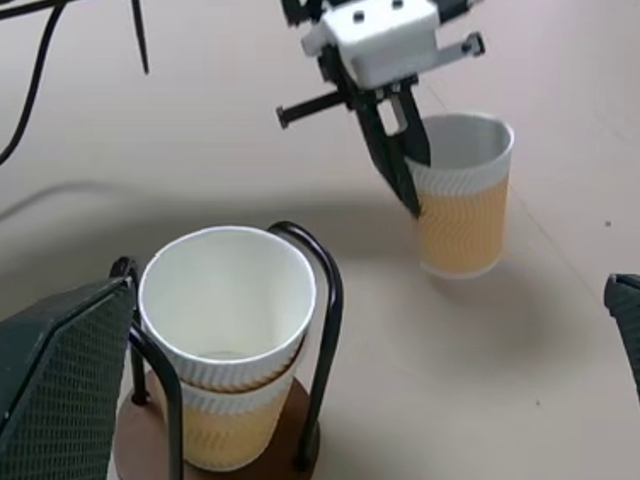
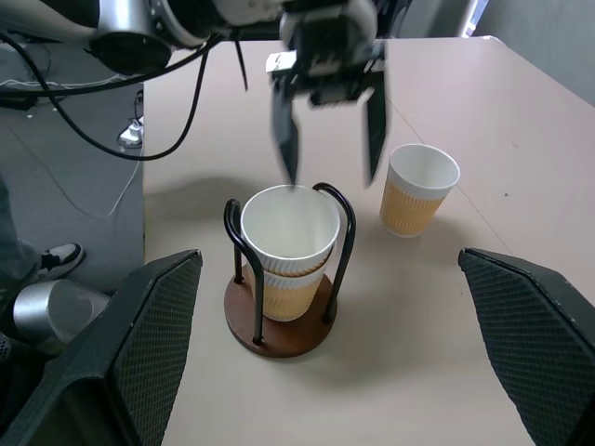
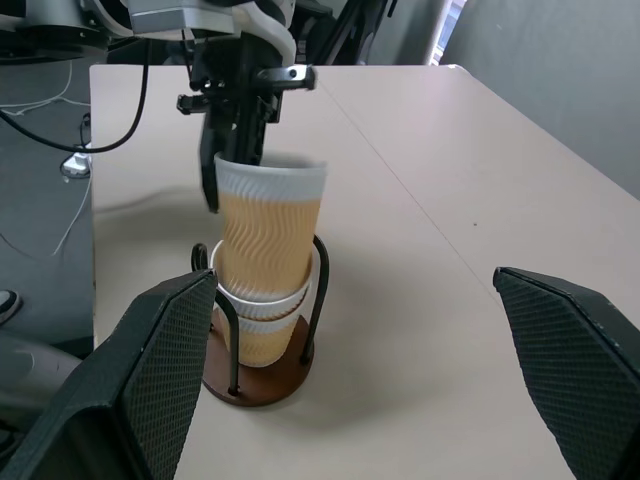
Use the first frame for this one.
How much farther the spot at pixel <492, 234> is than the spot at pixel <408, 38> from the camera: 7.6 centimeters.
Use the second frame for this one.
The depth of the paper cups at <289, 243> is 30.3 centimeters.
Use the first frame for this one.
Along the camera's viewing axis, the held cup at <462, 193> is 38.2 centimeters out.
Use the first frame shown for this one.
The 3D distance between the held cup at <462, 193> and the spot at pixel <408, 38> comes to 9.7 centimeters.
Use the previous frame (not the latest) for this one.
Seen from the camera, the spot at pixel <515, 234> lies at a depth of 43.9 centimeters.
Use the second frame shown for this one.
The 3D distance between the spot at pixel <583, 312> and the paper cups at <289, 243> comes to 24.4 centimeters.
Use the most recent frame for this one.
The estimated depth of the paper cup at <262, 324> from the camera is 27.1 centimeters.
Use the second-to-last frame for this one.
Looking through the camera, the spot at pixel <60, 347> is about 40.8 centimeters away.
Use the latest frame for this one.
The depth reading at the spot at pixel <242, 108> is 24.6 centimeters.
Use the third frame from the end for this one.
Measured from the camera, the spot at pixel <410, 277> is 44.7 centimeters away.
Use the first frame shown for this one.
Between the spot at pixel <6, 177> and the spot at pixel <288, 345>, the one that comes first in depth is the spot at pixel <288, 345>.
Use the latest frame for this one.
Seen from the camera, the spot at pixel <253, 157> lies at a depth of 25.2 centimeters.
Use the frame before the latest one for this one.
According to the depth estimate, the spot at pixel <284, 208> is 28.8 centimeters from the camera.
